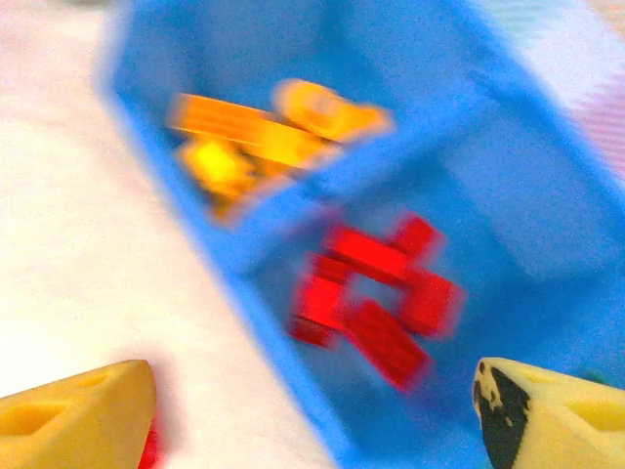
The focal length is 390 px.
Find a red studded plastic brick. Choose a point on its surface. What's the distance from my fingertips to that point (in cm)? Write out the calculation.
Where the fingertips would meet: at (314, 380), depth: about 9.3 cm
Red studded plastic brick: at (372, 329), depth: about 28.1 cm
Forward = object depth - fingertip depth = 28.1 - 9.3 = 18.8 cm
Right of the fingertips: about 4.6 cm
Down from the fingertips: about 3.4 cm
Straight-line distance = sqrt(forward^2 + right^2 + down^2) = sqrt(18.8^2 + 4.6^2 + 3.4^2) = 19.7 cm
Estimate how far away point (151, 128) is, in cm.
26.7
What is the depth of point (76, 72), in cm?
32.1
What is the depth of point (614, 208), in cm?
23.7
